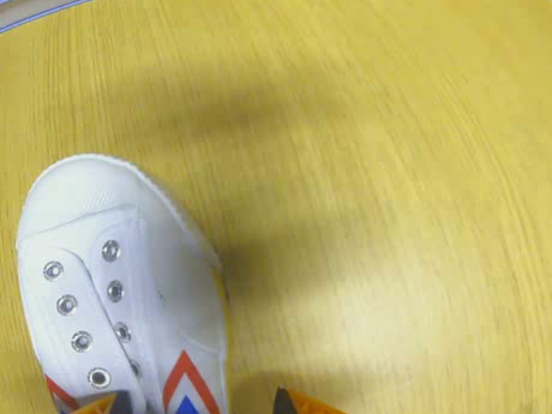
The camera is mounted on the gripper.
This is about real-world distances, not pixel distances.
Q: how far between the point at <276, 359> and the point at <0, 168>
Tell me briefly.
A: That's roughly 21.1 cm.
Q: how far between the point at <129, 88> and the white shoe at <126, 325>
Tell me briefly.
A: That's roughly 16.5 cm.
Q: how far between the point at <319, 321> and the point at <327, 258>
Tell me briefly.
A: That's roughly 3.5 cm.
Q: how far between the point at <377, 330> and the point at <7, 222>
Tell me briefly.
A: That's roughly 21.7 cm.
